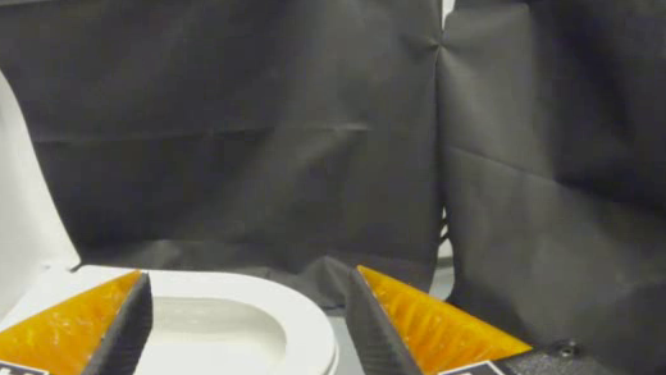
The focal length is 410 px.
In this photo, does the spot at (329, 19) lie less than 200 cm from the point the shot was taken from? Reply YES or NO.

YES

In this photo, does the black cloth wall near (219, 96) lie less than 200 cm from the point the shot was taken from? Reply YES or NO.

YES

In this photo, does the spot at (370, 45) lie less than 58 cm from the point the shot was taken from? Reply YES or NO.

NO

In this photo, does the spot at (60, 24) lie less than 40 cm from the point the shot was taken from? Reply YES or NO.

NO

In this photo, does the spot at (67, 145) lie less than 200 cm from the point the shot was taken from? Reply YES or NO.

YES

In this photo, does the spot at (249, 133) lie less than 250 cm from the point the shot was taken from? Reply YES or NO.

YES

